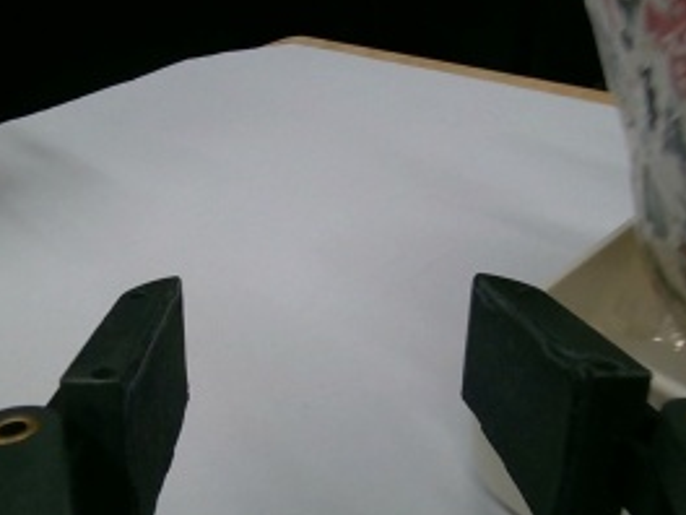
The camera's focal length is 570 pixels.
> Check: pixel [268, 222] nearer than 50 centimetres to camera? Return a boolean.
True
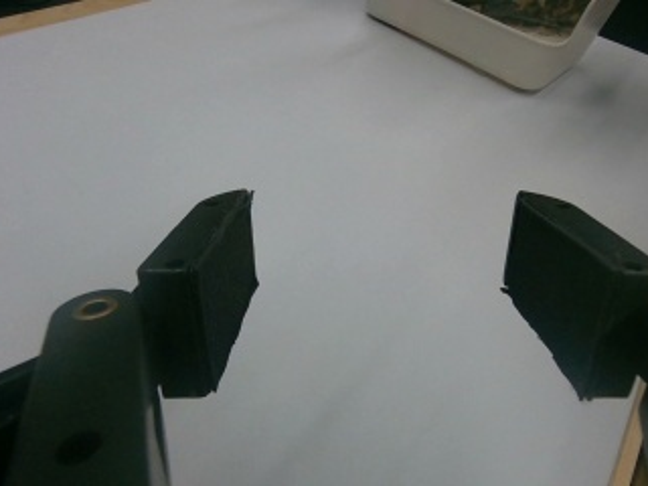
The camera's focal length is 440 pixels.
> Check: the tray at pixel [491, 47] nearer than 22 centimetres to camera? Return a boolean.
False
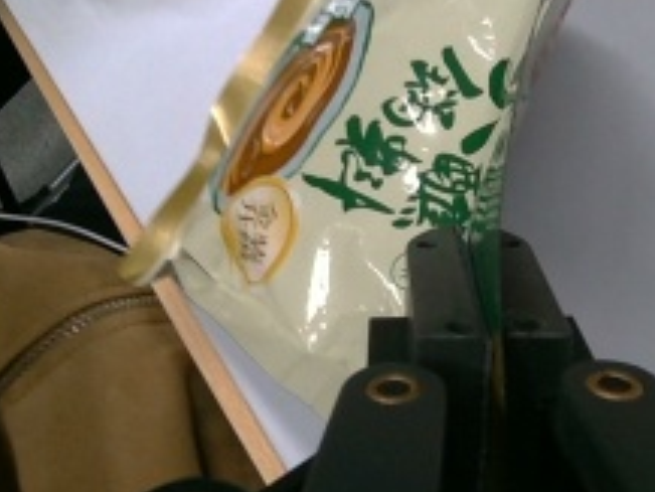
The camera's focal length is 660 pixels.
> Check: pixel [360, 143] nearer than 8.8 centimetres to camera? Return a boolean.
False
